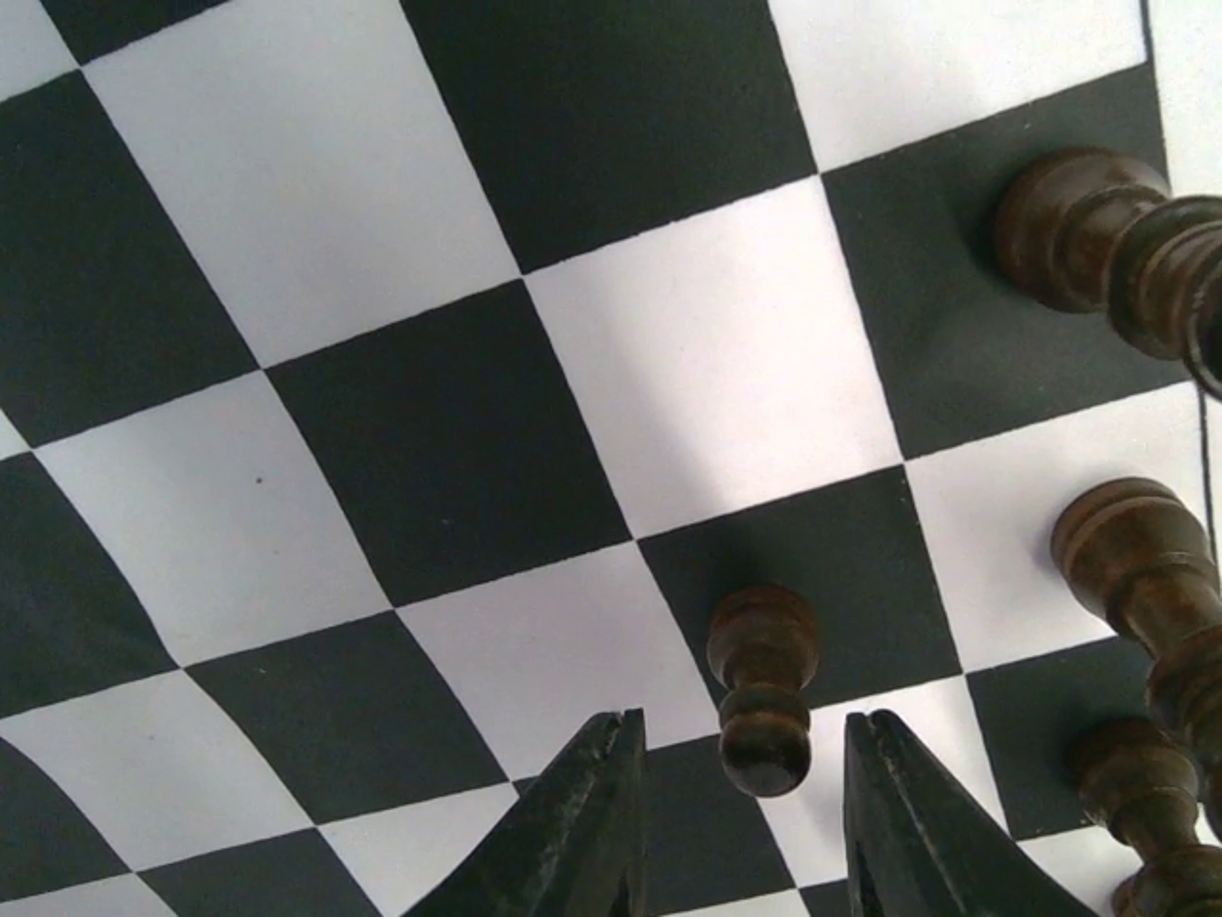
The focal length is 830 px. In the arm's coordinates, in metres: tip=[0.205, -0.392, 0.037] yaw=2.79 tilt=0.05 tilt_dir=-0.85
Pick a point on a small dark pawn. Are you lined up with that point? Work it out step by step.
Small dark pawn: pixel (764, 660)
Spot straight below the gripper: (743, 734)
Gap right in the picture ≈ 0.002 m
Gap up in the picture ≈ 0.002 m
Picture right, in the arm's axes = (cos(yaw), sin(yaw)) = (cos(2.79), sin(2.79)) = (-0.939, 0.344)
Picture up, in the arm's axes = (-sin(yaw), cos(yaw)) = (-0.344, -0.939)
Move = gap right · picture right + gap up · picture up = 0.002 · (-0.939, 0.344) + 0.002 · (-0.344, -0.939) = (-0.003, -0.001) m
New position = tip + move = (0.205, -0.392) + (-0.003, -0.001) = (0.202, -0.393) m
Length of the move = √((-0.003)² + (-0.001)²) = 0.003 m
Lined up (within 0.02 m)? 0.003 < 0.02, so yes
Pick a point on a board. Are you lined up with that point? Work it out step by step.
Board: pixel (392, 440)
Spot straight below the gripper: (743, 734)
Gap right in the picture ≈ -0.047 m
Gap up in the picture ≈ 0.029 m
Picture right, in the arm's axes = (cos(yaw), sin(yaw)) = (cos(2.79), sin(2.79)) = (-0.939, 0.344)
Picture up, in the arm's axes = (-sin(yaw), cos(yaw)) = (-0.344, -0.939)
Move = gap right · picture right + gap up · picture up = -0.047 · (-0.939, 0.344) + 0.029 · (-0.344, -0.939) = (0.034, -0.043) m
New position = tip + move = (0.205, -0.392) + (0.034, -0.043) = (0.239, -0.435) m
Length of the move = √(0.034² + (-0.043)²) = 0.055 m
Lined up (within 0.02 m)? 0.055 ≥ 0.02, so no
